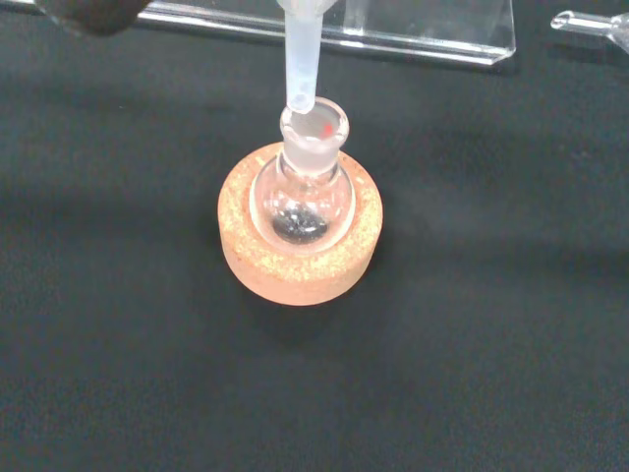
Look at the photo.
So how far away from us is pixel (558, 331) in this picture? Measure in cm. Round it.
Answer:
30 cm
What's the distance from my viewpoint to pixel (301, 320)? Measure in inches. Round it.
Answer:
11 in
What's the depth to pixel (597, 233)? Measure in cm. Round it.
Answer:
33 cm
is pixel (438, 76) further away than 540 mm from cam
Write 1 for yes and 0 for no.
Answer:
0
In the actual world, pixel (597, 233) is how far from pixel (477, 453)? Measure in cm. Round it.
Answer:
14 cm
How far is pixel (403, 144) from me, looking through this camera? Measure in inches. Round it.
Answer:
14 in
